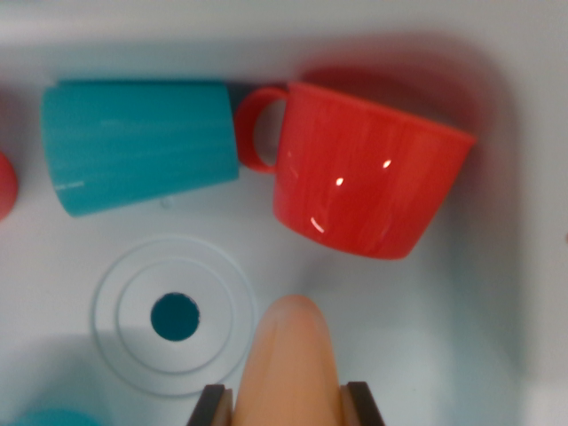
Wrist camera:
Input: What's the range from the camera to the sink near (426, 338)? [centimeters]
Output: around 20.0 cm
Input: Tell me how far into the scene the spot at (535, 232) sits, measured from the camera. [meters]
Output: around 0.140 m
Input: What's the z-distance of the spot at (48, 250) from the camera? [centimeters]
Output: around 19.4 cm
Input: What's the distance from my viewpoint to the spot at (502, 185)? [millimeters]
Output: around 150 mm
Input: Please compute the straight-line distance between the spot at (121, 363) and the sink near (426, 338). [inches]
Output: around 4.4 in
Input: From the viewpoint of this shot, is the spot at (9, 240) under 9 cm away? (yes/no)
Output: no
